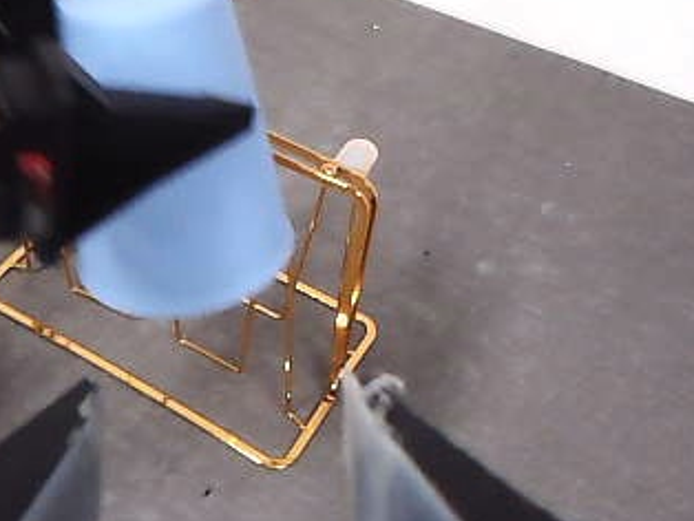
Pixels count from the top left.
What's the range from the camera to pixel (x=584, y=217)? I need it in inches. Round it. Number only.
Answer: 29
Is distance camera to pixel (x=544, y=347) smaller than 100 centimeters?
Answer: Yes.
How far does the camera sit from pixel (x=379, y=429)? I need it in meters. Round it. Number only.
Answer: 0.12
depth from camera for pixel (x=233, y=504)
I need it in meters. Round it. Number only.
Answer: 0.54
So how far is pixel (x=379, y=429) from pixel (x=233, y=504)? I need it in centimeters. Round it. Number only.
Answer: 44
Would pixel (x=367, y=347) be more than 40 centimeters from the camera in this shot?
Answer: Yes.
